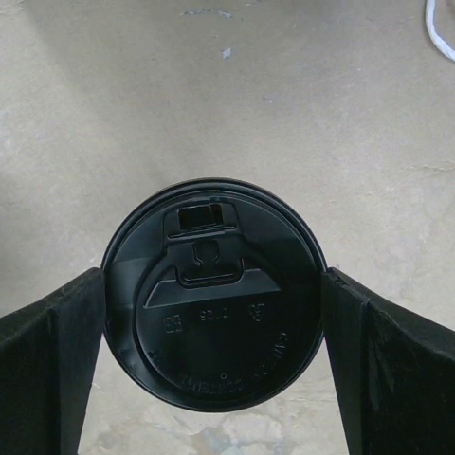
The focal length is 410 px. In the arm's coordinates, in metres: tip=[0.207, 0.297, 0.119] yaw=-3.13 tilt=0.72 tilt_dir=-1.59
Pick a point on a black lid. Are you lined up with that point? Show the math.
Black lid: at (213, 260)
Going straight down, the gripper lands at: (212, 276)
Error right in the image ≈ 0.000 m
Error up in the image ≈ 0.007 m
Image right, in the arm's axes = (cos(yaw), sin(yaw)) = (cos(-3.13), sin(-3.13)) = (-1.000, -0.012)
Image up, in the arm's axes = (-sin(yaw), cos(yaw)) = (0.012, -1.000)
Move = error right × image right + error up × image up = 0.000 × (-1.000, -0.012) + 0.007 × (0.012, -1.000) = (0.000, -0.007) m
New position = tip + move = (0.207, 0.297) + (0.000, -0.007) = (0.207, 0.290) m
Distance to move = √(0.000² + (-0.007)²) = 0.007 m
Lined up (within 0.02 m)? 0.007 < 0.02, so yes
